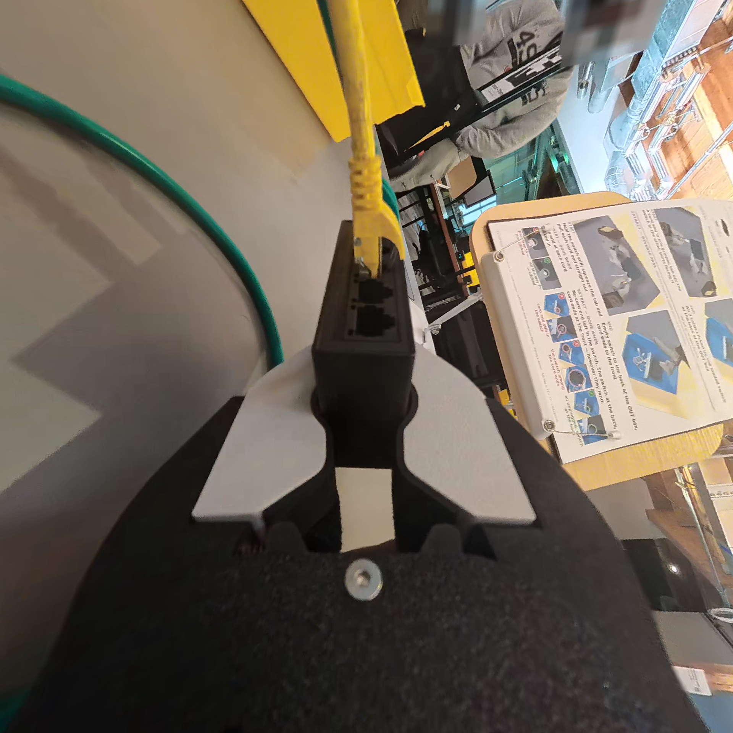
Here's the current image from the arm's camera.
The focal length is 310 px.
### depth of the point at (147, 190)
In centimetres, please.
12.3 cm or so.

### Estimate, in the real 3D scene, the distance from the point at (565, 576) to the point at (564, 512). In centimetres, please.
1.3 cm or so.

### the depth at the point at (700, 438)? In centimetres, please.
The depth is 34.7 cm.

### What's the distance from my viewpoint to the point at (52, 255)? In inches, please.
The depth is 3.5 in.

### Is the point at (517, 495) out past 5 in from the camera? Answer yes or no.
no

